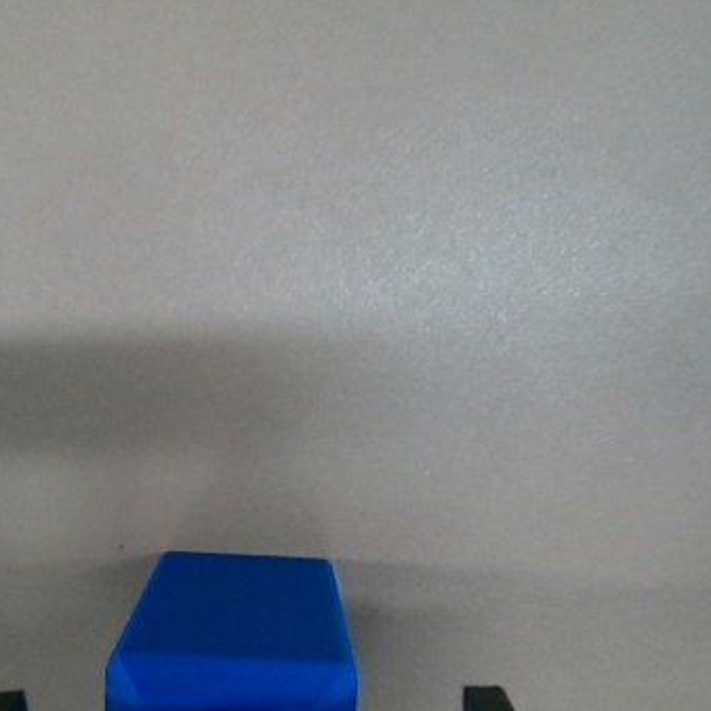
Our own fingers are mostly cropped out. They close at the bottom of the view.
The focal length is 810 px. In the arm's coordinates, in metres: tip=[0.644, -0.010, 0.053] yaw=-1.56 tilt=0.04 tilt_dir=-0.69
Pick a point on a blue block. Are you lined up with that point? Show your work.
Blue block: at (232, 667)
Going straight down, the gripper lands at: (253, 690)
Error right in the picture ≈ -0.003 m
Error up in the picture ≈ 0.008 m
Picture right, in the arm's axes = (cos(yaw), sin(yaw)) = (cos(-1.56), sin(-1.56)) = (0.011, -1.000)
Picture up, in the arm's axes = (-sin(yaw), cos(yaw)) = (1.000, 0.011)
Move = error right × picture right + error up × picture up = -0.003 × (0.011, -1.000) + 0.008 × (1.000, 0.011) = (0.008, 0.003) m
Target = tip + move = (0.644, -0.010) + (0.008, 0.003) = (0.652, -0.007) m
Length of the move = √(0.008² + 0.003²) = 0.009 m
Lined up (within 0.02 m)? 0.009 < 0.02, so yes
